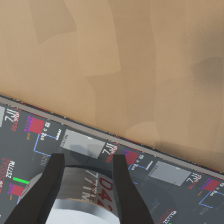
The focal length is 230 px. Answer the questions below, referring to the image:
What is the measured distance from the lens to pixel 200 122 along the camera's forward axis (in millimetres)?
155

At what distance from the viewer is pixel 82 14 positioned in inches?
4.81

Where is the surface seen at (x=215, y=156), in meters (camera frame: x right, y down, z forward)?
(0.078, 0.033, 0.171)

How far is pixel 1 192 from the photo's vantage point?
18.3 centimetres

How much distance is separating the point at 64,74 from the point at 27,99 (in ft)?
0.105

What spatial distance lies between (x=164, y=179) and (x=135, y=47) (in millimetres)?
100

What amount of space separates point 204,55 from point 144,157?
0.251 ft

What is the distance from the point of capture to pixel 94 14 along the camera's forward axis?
122 mm

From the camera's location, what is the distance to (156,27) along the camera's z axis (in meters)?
0.125

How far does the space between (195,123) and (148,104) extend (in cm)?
3.6

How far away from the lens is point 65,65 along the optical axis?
0.137m

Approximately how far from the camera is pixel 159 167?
6.50 inches

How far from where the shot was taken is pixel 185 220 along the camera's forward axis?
196 mm

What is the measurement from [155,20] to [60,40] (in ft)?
0.176

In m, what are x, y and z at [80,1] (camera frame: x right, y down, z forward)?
(-0.016, -0.058, 0.119)

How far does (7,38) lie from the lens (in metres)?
0.130

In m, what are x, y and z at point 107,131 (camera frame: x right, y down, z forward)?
(-0.003, 0.014, 0.161)

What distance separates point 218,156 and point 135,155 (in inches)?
2.51
